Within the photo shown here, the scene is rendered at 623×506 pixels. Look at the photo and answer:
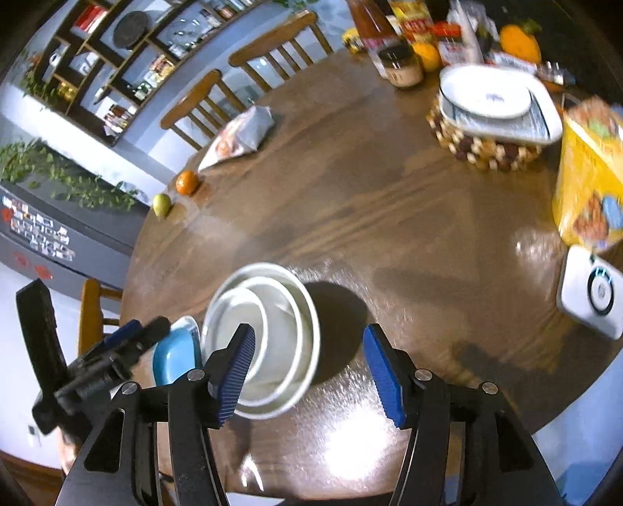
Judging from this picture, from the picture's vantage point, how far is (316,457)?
0.182 m

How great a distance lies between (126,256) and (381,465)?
1548mm

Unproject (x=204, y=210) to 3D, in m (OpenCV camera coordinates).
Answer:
(-0.217, -0.114, 0.454)

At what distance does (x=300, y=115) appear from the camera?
40.5cm

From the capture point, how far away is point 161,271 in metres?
0.477

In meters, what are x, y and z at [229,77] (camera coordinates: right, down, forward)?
(-0.466, -1.099, 1.018)

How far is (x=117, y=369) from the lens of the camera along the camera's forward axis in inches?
4.31

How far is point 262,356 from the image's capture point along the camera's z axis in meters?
0.165

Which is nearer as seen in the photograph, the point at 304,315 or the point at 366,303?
the point at 304,315

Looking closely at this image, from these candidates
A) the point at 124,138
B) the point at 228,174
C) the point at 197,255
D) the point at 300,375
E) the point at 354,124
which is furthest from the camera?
the point at 124,138

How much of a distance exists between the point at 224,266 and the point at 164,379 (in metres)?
0.220

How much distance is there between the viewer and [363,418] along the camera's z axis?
17.9cm

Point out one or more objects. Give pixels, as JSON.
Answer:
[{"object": "yellow box", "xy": [588, 175]}, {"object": "square plate", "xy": [495, 101]}]

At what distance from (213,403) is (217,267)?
0.311 m

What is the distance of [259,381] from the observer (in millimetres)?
175

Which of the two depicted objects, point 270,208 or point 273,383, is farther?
point 270,208

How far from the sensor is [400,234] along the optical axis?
224 mm

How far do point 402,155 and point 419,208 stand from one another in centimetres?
8.2
